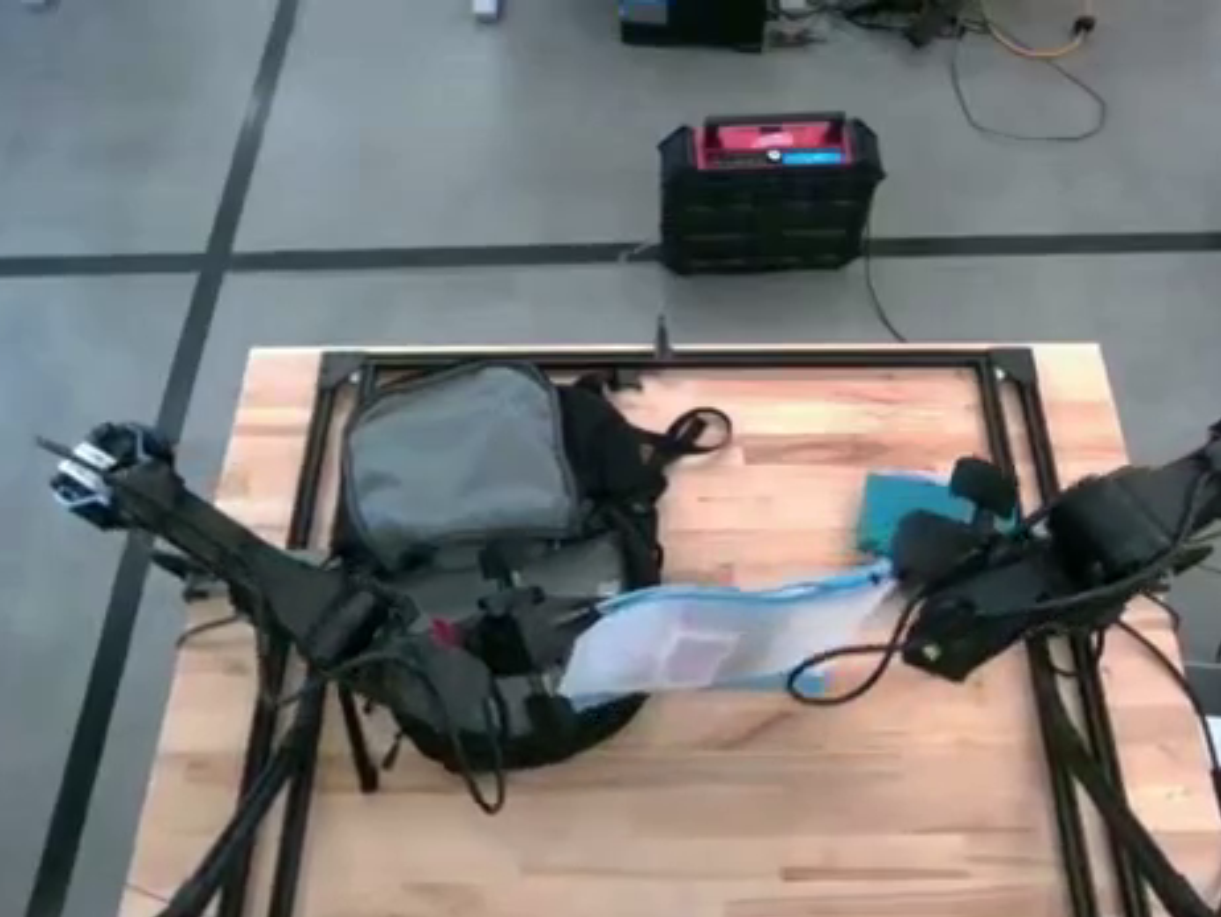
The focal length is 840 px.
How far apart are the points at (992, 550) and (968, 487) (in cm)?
7.4
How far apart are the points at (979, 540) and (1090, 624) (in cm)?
33.5
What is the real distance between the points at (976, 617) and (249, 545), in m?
0.542
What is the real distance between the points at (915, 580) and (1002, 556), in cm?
6.7
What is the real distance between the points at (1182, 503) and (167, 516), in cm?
73.5
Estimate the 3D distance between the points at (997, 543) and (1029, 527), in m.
0.074
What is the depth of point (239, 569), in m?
0.650
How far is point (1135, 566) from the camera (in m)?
0.543
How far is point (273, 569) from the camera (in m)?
0.655
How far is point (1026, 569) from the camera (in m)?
0.584
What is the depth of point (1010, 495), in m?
0.720
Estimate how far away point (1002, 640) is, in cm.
56.7
